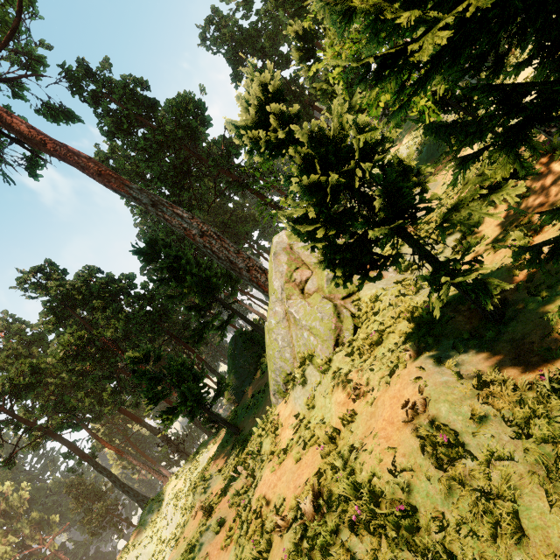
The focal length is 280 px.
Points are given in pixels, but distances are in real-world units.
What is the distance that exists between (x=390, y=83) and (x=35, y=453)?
115m

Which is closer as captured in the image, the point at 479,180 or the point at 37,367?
the point at 479,180

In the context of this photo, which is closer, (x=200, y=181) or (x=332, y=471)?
(x=332, y=471)

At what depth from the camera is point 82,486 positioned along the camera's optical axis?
187ft

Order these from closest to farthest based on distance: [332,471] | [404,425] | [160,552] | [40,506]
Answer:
[404,425] → [332,471] → [160,552] → [40,506]

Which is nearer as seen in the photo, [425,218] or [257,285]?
[425,218]

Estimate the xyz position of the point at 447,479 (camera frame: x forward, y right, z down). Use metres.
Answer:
(3.64, 2.18, 2.59)

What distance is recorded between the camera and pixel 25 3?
66.5 feet

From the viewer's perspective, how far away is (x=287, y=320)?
37.8ft

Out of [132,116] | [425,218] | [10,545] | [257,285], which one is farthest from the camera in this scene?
[10,545]

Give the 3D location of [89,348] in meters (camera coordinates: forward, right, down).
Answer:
(38.31, -26.04, 9.40)

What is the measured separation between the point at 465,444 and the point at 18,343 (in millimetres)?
61647

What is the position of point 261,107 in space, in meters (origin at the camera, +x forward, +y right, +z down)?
(4.33, -0.29, -2.67)

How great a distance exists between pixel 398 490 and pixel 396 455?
48cm

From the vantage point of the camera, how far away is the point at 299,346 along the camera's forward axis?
1045 cm

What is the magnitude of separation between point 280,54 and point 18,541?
367 ft

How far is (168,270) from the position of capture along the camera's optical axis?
2114 centimetres

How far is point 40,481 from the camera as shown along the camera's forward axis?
250ft

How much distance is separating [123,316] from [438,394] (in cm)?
3225

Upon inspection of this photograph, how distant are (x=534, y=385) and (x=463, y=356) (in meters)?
1.41

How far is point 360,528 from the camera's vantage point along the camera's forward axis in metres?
4.06

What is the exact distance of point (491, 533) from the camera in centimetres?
306

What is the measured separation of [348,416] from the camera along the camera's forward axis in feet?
21.0
